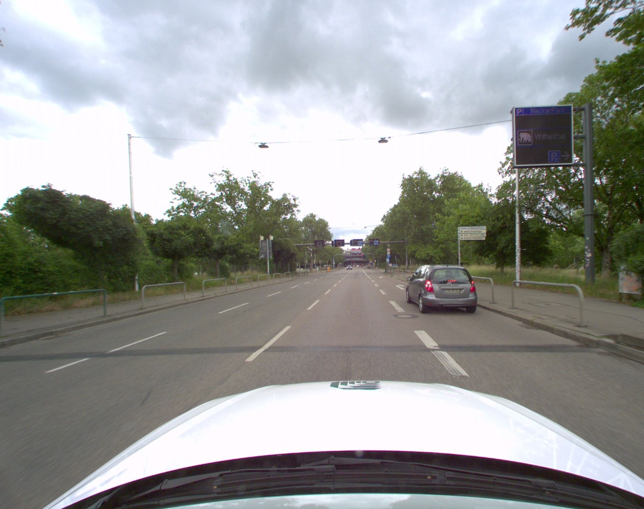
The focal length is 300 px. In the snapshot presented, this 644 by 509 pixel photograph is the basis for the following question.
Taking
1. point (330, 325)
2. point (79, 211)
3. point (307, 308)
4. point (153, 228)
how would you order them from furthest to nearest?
1. point (153, 228)
2. point (79, 211)
3. point (307, 308)
4. point (330, 325)

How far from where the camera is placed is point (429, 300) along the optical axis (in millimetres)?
8509

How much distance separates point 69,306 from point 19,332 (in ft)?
18.1

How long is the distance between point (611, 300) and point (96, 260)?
21587mm

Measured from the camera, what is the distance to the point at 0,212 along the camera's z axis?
467 inches

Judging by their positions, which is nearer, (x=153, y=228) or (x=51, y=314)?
(x=51, y=314)

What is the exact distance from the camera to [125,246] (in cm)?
1655

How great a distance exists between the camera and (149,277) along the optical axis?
19.4m

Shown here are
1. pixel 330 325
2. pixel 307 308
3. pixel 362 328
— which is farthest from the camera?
pixel 307 308

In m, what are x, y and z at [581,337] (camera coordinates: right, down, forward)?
(5.18, 1.63, 5.53)

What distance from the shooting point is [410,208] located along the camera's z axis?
45.7 metres

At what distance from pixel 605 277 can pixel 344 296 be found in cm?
1142

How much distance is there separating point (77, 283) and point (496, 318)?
57.6ft

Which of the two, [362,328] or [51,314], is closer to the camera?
[362,328]

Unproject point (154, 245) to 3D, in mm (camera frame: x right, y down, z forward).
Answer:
(-10818, -536, 21162)

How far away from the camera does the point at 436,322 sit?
782 centimetres

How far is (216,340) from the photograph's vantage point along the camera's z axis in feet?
22.3

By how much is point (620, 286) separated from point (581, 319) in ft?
15.6

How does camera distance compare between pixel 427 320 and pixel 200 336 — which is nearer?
pixel 200 336

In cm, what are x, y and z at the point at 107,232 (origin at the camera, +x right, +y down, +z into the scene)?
(-923, -93, 1435)

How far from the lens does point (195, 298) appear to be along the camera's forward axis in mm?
15964

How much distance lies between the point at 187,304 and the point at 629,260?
54.5ft

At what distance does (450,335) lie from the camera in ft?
20.7
